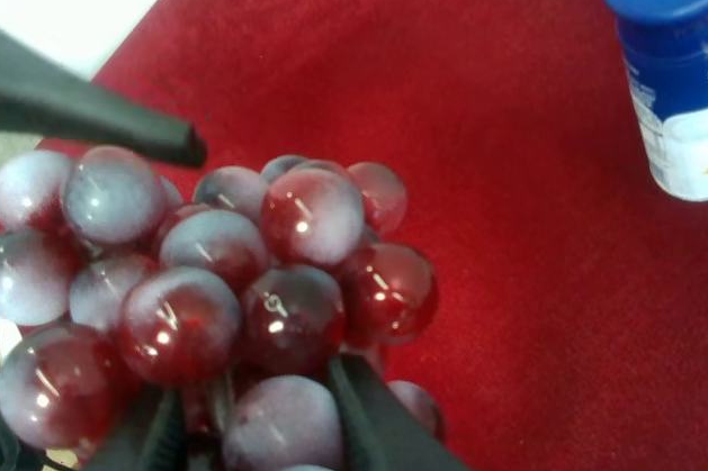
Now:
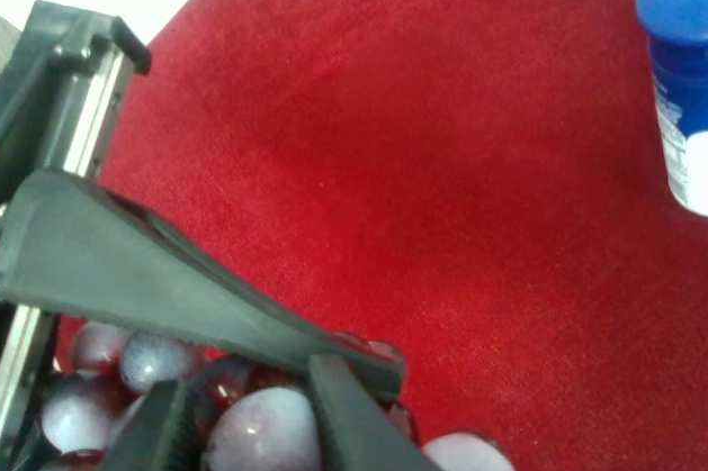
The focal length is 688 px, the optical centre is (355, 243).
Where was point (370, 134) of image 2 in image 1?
[346, 128]
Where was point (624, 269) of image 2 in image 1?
[606, 259]
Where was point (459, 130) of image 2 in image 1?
[436, 122]
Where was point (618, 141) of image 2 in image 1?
[597, 126]
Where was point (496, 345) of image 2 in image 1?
[479, 342]
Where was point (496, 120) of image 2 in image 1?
[473, 110]
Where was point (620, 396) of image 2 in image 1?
[607, 391]
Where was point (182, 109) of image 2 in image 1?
[156, 110]
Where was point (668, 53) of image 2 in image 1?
[636, 34]
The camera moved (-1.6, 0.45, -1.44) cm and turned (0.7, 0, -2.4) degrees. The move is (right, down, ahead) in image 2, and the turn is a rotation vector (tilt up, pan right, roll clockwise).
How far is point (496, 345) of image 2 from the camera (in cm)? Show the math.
Match in image 1: (479, 342)
Lens distortion: small
With the camera's turn undone = (479, 342) rotated by (-0.7, 0, 2.4) degrees = (475, 356)
Shift in x = 475 - 496 = -21 px
Pixels from centre = 475 - 355 = 120 px
Depth = (focal length · move right - pixels from centre · move ahead) / shift = (688 · (-1.6) - 120 · (-1.44)) / (-21) = (-1100.8 - (-172.8)) / (-21) = -928 / (-21) = 44.2 cm
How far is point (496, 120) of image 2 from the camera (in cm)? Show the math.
Match in image 1: (473, 110)
Lens distortion: small
With the camera's turn undone = (473, 110) rotated by (-0.7, 0, 2.4) degrees = (478, 124)
Shift in x = 478 - 496 = -18 px
Pixels from centre = 478 - 355 = 123 px
Depth = (focal length · move right - pixels from centre · move ahead) / shift = (688 · (-1.6) - 123 · (-1.44)) / (-18) = (-1100.8 - (-177.12)) / (-18) = -923.68 / (-18) = 51.3 cm
